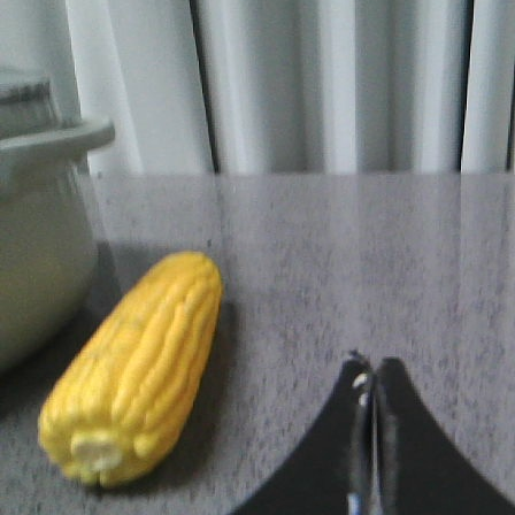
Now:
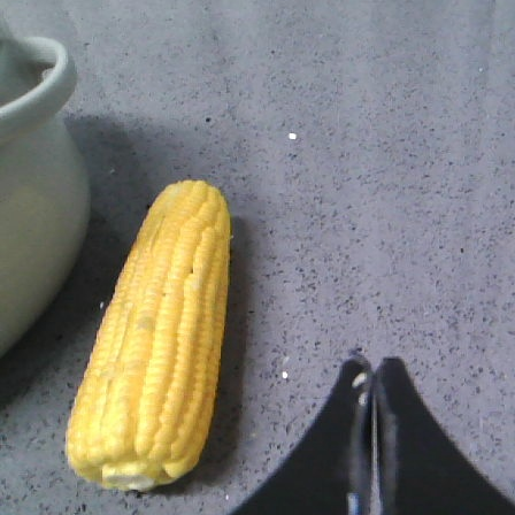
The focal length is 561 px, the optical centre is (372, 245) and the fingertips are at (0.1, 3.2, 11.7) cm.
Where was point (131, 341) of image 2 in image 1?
[121, 334]
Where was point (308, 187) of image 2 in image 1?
[295, 283]
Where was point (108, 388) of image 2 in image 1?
[94, 364]
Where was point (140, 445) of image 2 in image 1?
[116, 409]
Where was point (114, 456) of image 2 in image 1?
[88, 416]
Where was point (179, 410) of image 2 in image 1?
[159, 387]
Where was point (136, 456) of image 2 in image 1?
[109, 422]
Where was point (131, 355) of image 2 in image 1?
[119, 342]
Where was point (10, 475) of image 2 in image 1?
out of view
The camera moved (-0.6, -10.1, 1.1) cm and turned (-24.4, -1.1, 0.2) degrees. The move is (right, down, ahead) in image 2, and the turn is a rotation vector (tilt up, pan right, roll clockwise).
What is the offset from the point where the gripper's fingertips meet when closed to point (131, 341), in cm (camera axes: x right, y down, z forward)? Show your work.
Same point in image 1: (121, 334)
Lens distortion: small
Corrected for the turn = (121, 334) rotated by (24.4, 1.1, -0.2) degrees = (128, 92)
Shift in y = 92 - 341 = -249 px
Pixels from centre = 92 - 245 = -153 px
Depth = (focal length * move down - pixels from centre * move ahead) / shift = (561 * (-10.1) - (-153) * 1.1) / (-249) = (-5666.1 - (-168.3)) / (-249) = -5497.8 / (-249) = 22.1 cm
Right of the camera = (x - centre x) * depth / focal length = (131 - 372) * 22.1 / 561 = -9.5 cm
Down from the camera = (y - centre y) * depth / focal length = (341 - 245) * 22.1 / 561 = 3.8 cm
From the fingertips = (right, down, depth) - fingertips = (-9.5, 3.8, 22.1) - (0.1, 3.2, 11.7) = (-9.6, 0.6, 10.4) cm
Between the fingers? no
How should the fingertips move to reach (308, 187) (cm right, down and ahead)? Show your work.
Same point in image 1: (295, 283)
Lens distortion: small
Corrected for the turn = (295, 283) rotated by (24.4, 1.1, -0.2) degrees = (301, 35)
Shift in y = 35 - 187 = -152 px
Pixels from centre = 35 - 245 = -210 px
Depth = (focal length * move down - pixels from centre * move ahead) / shift = (561 * (-10.1) - (-210) * 1.1) / (-152) = (-5666.1 - (-231)) / (-152) = -5435.1 / (-152) = 35.8 cm
Right of the camera = (x - centre x) * depth / focal length = (308 - 372) * 35.8 / 561 = -4.1 cm
Down from the camera = (y - centre y) * depth / focal length = (187 - 245) * 35.8 / 561 = -3.7 cm
From the fingertips = (right, down, depth) - fingertips = (-4.1, -3.7, 35.8) - (0.1, 3.2, 11.7) = (-4.2, -6.9, 24.1) cm
Between the fingers? no
